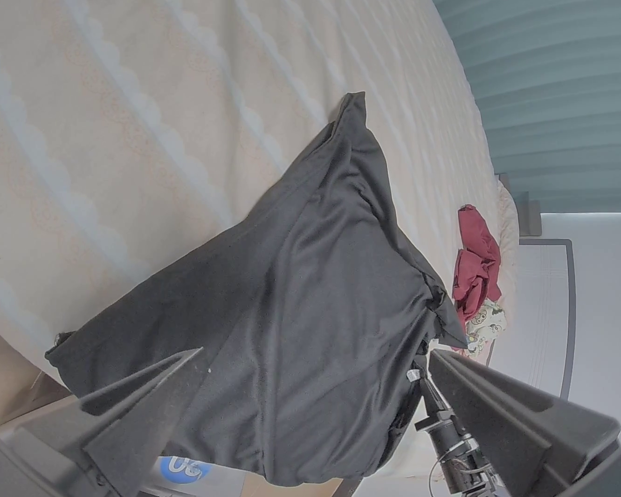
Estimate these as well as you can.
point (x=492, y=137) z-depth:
1.231 m
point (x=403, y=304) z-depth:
0.368 m
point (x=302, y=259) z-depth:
0.232 m
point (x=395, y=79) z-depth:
0.362 m
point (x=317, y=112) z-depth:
0.242 m
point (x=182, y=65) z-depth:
0.146 m
